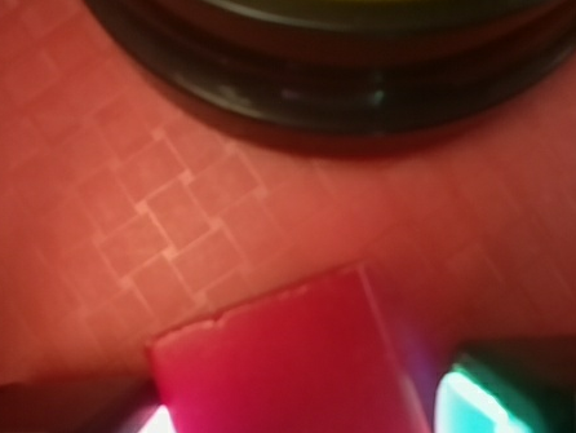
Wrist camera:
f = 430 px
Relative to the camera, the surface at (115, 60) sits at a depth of 3 inches.
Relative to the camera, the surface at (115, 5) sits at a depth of 2 inches.
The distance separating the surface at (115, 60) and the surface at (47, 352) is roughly 2 inches.
